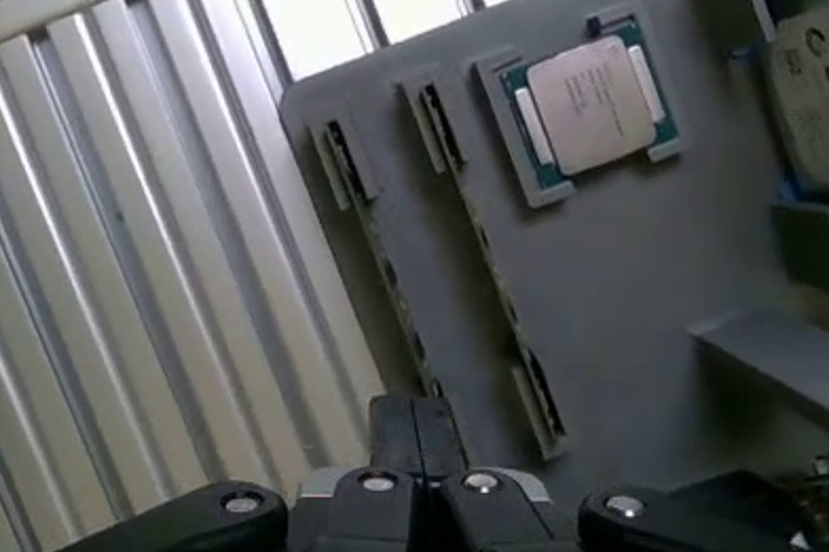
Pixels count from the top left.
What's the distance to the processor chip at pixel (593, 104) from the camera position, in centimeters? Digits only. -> 30.0
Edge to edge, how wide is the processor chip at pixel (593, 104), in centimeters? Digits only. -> 3.9
